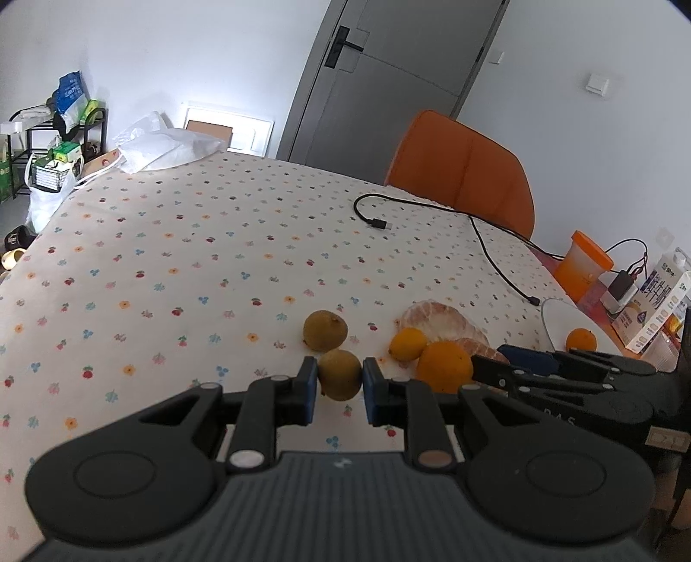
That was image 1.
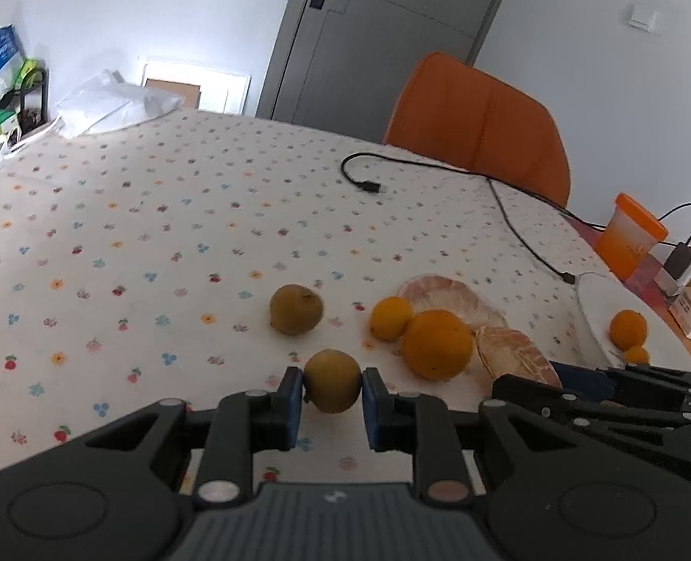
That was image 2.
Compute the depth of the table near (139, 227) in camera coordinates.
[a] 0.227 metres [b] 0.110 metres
a
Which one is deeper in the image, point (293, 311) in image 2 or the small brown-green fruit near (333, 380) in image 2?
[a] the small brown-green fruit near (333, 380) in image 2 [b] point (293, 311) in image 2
b
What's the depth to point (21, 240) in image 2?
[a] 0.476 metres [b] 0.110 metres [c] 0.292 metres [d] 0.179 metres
d
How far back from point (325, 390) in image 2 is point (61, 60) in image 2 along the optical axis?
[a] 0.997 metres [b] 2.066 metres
a
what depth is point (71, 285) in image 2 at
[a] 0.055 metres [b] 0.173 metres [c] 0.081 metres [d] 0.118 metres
b
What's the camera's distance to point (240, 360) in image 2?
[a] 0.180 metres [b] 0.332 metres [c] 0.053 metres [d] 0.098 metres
a
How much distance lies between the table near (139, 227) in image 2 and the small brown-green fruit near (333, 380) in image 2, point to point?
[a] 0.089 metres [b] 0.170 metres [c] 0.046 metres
b
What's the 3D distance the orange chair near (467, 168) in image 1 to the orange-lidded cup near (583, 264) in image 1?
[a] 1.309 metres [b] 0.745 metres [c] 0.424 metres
c
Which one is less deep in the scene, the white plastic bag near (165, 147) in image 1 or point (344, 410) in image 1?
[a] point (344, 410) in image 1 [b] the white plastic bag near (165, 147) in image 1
a
